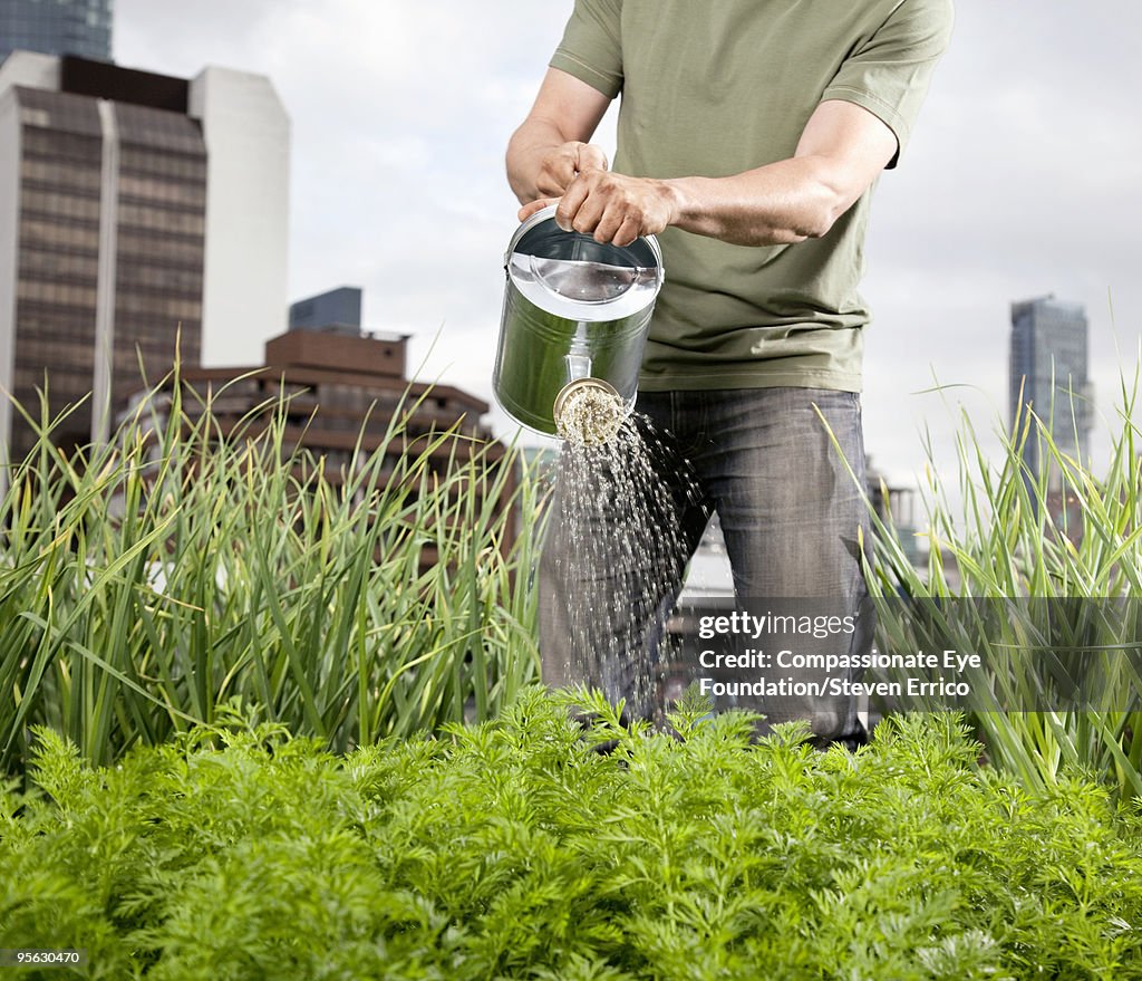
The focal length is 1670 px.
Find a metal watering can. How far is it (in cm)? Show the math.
Location: (572, 321)
Endpoints: (548, 433), (592, 239)
Size in the image = sqrt((592 - 548)^2 + (433 - 239)^2) = 199 px
Physical size: about 26.0 cm
Depth = focal length * physical size / size in the image = 1670 * 26.0 / 199 = 218.2 cm
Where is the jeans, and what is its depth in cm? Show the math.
Location: (669, 518)
Endpoints: (542, 635), (861, 453)
Size in the image = sqrt((861 - 542)^2 + (635 - 453)^2) = 367 px
Physical size: about 52.0 cm
Depth = focal length * physical size / size in the image = 1670 * 52.0 / 367 = 236.6 cm
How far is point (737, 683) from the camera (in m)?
2.345
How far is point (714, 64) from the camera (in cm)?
238.3
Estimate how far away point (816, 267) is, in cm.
233.7
